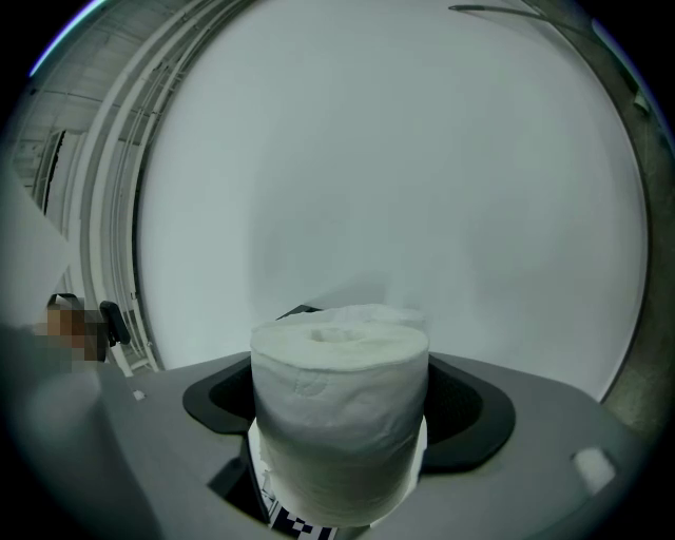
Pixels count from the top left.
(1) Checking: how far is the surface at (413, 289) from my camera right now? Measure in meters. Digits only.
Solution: 0.203
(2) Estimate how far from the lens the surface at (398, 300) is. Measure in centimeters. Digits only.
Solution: 21.0
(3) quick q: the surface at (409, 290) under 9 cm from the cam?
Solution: nope
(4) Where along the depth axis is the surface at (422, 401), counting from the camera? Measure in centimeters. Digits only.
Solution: 7.3
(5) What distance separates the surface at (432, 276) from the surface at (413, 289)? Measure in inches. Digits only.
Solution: 1.2
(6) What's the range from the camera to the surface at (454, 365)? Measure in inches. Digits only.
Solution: 2.5
